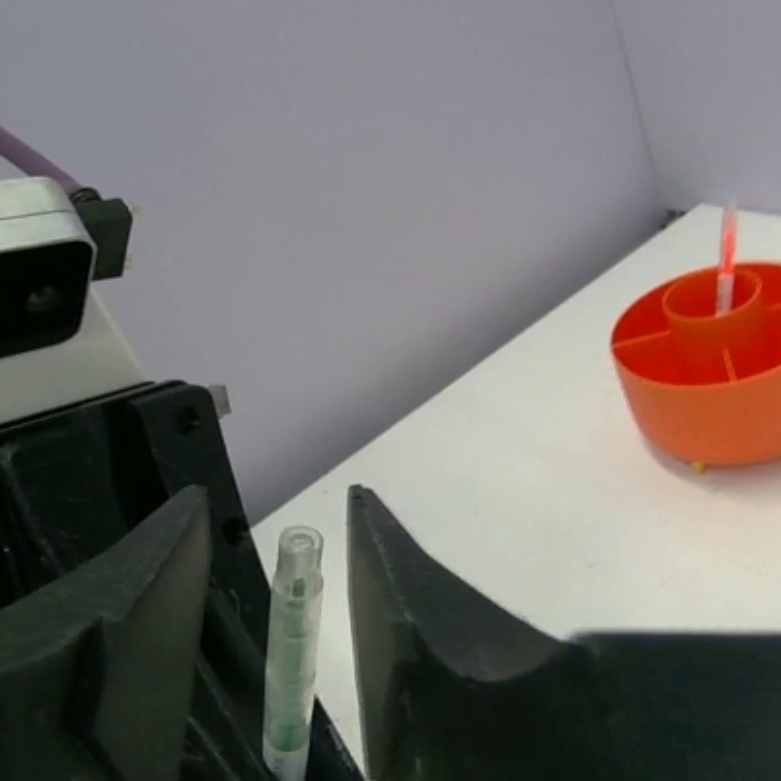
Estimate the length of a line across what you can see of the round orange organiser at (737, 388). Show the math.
Real size ≈ 13.9 cm
Edge pixels: (717, 271), (746, 461)
Size in pixels = √((746 - 717)² + (461 - 271)²) = 192 px
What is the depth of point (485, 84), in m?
0.766
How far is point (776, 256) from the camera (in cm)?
72.7
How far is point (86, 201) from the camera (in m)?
0.197
